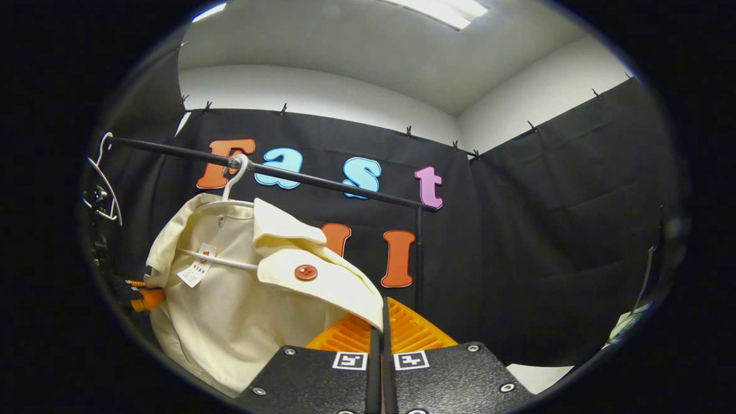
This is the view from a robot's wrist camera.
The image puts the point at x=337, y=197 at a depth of 1.0 metres.
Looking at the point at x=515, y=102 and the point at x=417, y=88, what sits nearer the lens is the point at x=515, y=102.
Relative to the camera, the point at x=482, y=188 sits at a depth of 1.3 metres.
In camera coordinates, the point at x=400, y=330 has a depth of 0.1 metres.
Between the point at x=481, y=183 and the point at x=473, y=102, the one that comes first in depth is the point at x=481, y=183.
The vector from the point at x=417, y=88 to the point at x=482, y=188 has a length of 1.6 metres.
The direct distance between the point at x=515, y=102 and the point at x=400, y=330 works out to 2.3 metres.
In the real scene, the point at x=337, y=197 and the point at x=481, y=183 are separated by 1.0 metres, point to point.
